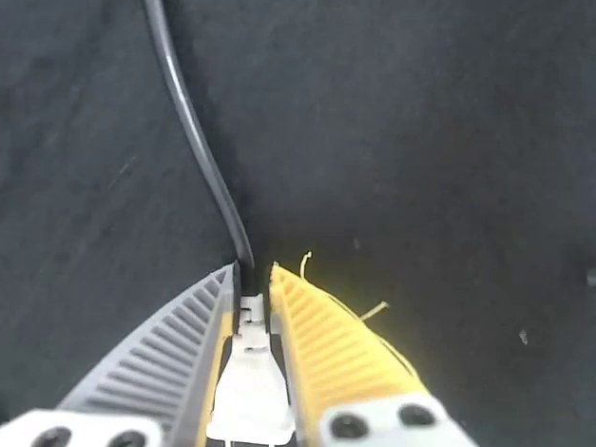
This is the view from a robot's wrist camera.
Query: Need depth of the spot at column 105, row 393 from the camera.
Result: 81 millimetres
Query: How much distance separates the camera from the spot at column 355, row 369?
Result: 90 millimetres
Query: Which is the more distant of the spot at column 569, row 364 and the spot at column 401, row 168?
Result: The spot at column 569, row 364
Query: I want to know how far the loose white two-prong plug located at column 249, row 377 is from the camera.
Result: 130 millimetres
Query: From the camera, how far is the spot at column 10, row 174?
Result: 110 millimetres
Query: What's the camera's distance to the spot at column 292, row 228?
Result: 124 millimetres
Query: How far is the spot at column 74, row 285 from where the picture was taken?
Result: 121 millimetres
Query: How long would a straight line from the spot at column 292, row 228 to the spot at column 401, row 168 be?
Result: 35 millimetres
